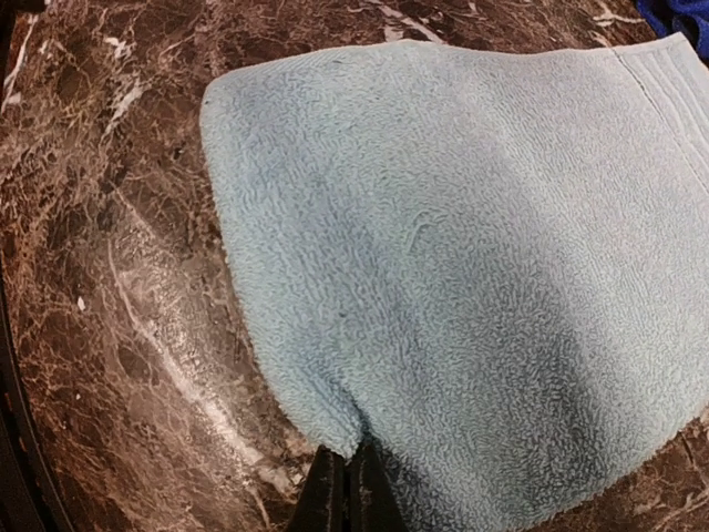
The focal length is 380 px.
How far do you reckon the spot at pixel <121, 261> is from the spot at pixel <340, 325>? [mm] Answer: 84
Roughly how far is the spot at pixel <583, 346> from the spot at pixel <459, 81> in the actual scene? [mm] Answer: 106
Ranking the spot at pixel <215, 468> and the spot at pixel <459, 81> by distance from the camera, which comes out farther? Answer: spot at pixel <459, 81>
